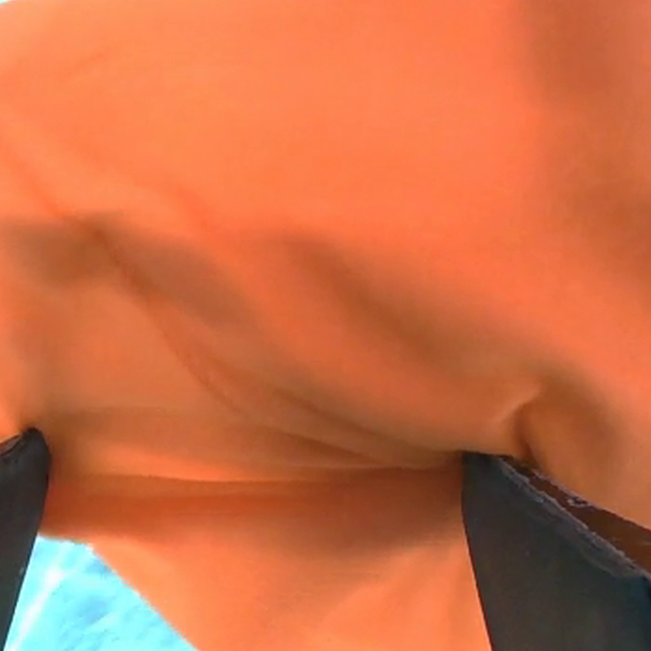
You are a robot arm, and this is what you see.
Prompt: How far is the orange cloth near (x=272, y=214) beyond where the jaws currently end, along the gripper axis?
Response: 1.6 cm

